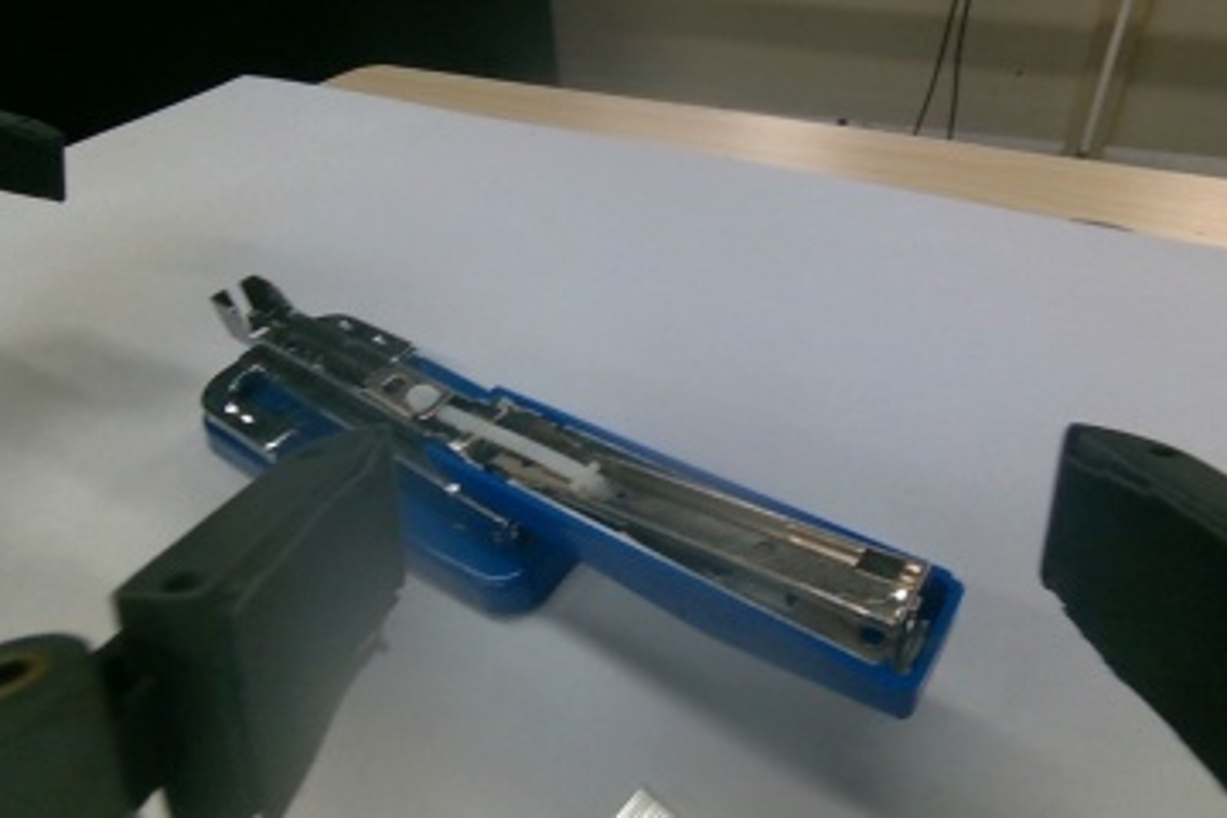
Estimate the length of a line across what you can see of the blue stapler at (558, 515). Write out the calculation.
Real size ≈ 4.5 cm
Edge pixels: (518, 611), (595, 429)
Apparent size = √((595 - 518)² + (611 - 429)²) = 198 px
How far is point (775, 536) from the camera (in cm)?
13.3
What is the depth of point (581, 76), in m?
1.60
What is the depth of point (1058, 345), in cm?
21.7
